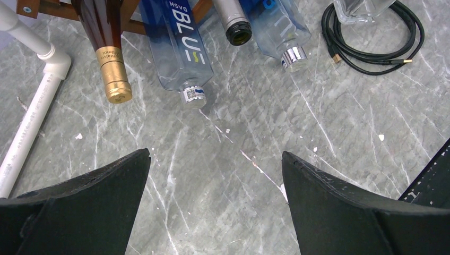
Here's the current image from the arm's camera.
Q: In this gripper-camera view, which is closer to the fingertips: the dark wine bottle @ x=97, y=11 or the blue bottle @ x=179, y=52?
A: blue bottle
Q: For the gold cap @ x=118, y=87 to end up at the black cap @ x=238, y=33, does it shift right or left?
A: right
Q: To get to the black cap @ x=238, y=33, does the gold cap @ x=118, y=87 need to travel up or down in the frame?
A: up
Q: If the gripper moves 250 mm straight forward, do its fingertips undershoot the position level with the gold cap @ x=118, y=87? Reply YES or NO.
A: NO
